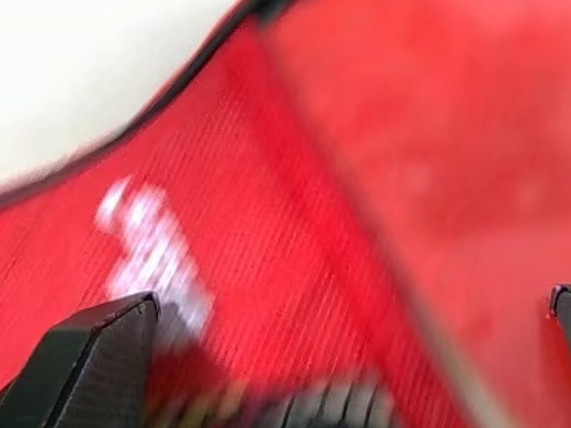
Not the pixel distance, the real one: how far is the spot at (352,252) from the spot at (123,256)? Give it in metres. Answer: 0.044 metres
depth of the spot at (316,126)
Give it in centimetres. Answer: 12.4 centimetres
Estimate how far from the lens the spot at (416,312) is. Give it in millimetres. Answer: 99 millimetres
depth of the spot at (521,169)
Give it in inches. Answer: 4.7 inches
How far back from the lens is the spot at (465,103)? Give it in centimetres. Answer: 12.5 centimetres
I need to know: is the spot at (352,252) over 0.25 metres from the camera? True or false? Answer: False
